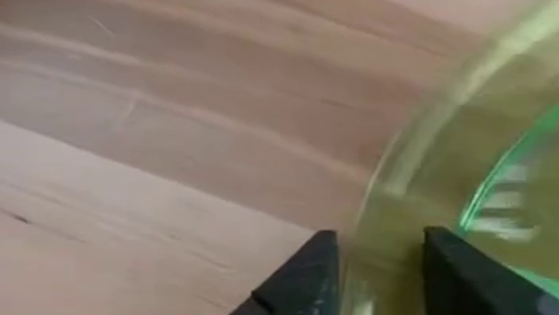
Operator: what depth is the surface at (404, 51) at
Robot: About 118 millimetres.
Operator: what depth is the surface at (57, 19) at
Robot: About 132 millimetres.
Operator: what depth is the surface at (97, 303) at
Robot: About 133 millimetres.
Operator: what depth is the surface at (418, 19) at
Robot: About 117 millimetres.
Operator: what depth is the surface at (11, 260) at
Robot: About 136 millimetres.
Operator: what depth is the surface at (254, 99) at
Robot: About 124 millimetres.
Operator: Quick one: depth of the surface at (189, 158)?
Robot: About 128 millimetres.
